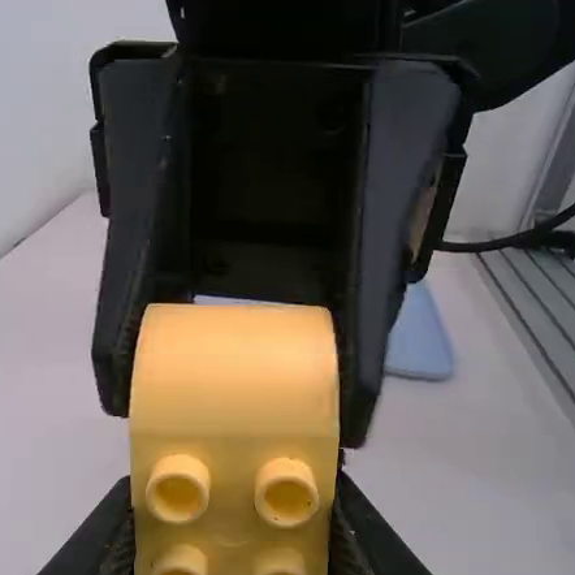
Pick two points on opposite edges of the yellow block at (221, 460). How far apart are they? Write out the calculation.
Actual size ≈ 3.1 cm
Edge pixels: (130, 460), (337, 460)
Size in the image = 337 − 130 = 207 px
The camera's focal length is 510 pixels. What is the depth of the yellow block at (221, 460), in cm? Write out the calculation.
Distance = focal length × actual size ÷ size in the image = 510 × 3.1 ÷ 207 = 7.6 cm
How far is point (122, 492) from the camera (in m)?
0.083
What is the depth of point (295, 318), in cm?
8.6
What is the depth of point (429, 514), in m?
0.382
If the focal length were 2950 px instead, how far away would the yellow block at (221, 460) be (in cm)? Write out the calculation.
Distance = focal length × actual size ÷ size in the image = 2950 × 3.1 ÷ 207 = 44.2 cm
